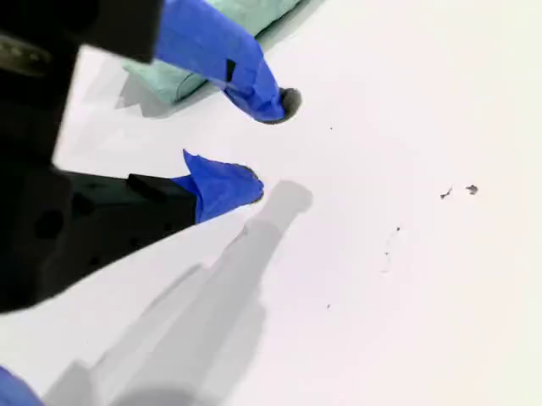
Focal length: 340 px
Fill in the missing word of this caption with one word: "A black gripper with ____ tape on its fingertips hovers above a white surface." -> Blue
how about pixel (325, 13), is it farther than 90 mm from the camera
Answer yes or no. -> Yes
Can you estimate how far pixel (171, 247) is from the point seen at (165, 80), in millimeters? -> Somewhere around 95 mm.
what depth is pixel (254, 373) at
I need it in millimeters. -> Estimated at 107 mm.
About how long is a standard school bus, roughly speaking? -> About 11 to 14 metres.
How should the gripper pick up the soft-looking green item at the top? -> Pinch a fold gently and lift slowly.
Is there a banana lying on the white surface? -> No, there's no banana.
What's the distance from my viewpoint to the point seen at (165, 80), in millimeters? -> 180 mm or so.
